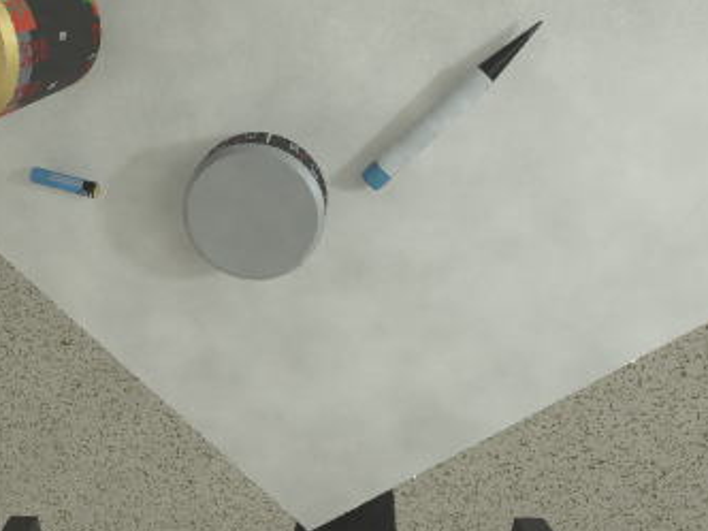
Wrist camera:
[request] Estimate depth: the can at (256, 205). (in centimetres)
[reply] 36 centimetres
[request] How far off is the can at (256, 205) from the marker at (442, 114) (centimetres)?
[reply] 11 centimetres
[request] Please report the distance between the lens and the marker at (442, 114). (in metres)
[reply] 0.36 metres
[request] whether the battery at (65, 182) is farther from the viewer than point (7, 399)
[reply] No
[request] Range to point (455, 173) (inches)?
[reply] 15 inches
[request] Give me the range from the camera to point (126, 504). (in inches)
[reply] 62 inches
